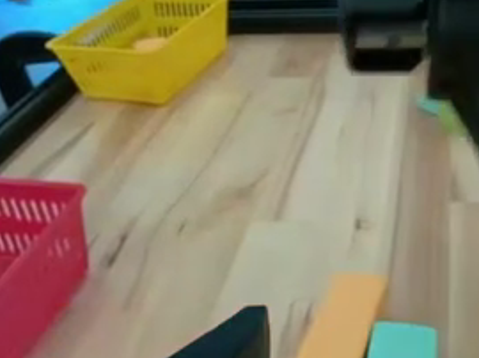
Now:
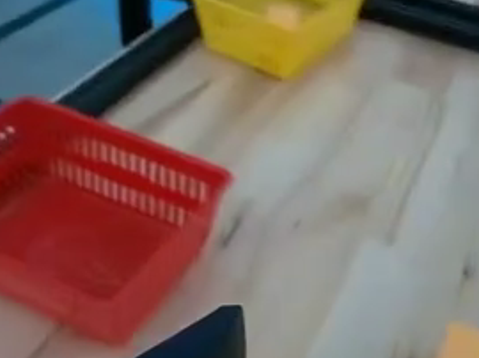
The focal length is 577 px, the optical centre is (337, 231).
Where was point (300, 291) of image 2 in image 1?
[189, 285]
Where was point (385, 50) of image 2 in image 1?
[264, 54]
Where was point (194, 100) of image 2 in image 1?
[75, 144]
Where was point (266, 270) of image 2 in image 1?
[154, 274]
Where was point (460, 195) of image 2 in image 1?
[346, 159]
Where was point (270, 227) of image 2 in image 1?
[156, 236]
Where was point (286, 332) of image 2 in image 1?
[176, 325]
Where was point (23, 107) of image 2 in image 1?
out of view
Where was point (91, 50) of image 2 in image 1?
hidden
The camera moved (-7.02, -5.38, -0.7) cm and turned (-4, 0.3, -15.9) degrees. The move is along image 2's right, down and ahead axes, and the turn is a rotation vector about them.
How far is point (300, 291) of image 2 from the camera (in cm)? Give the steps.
In image 1: (189, 285)
Lens distortion: small
With the camera's turn undone = (189, 285) rotated by (4, -0.3, 15.9) degrees = (182, 202)
Shift in x = 182 - 300 = -118 px
Pixels from centre = 182 - 337 = -155 px
Depth = (focal length · move right - pixels from centre · move ahead) / shift = (577 · (-7.02) - (-155) · (-0.7)) / (-118) = (-4050.54 - 108.5) / (-118) = -4159.04 / (-118) = 35.2 cm
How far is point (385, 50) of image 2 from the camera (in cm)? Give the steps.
In image 1: (264, 54)
Lens distortion: small
With the camera's turn undone = (264, 54) rotated by (4, -0.3, 15.9) degrees = (317, -5)
Shift in x = 317 - 385 = -68 px
Pixels from centre = 317 - 337 = -20 px
Depth = (focal length · move right - pixels from centre · move ahead) / shift = (577 · (-7.02) - (-20) · (-0.7)) / (-68) = (-4050.54 - 14) / (-68) = -4064.54 / (-68) = 59.8 cm
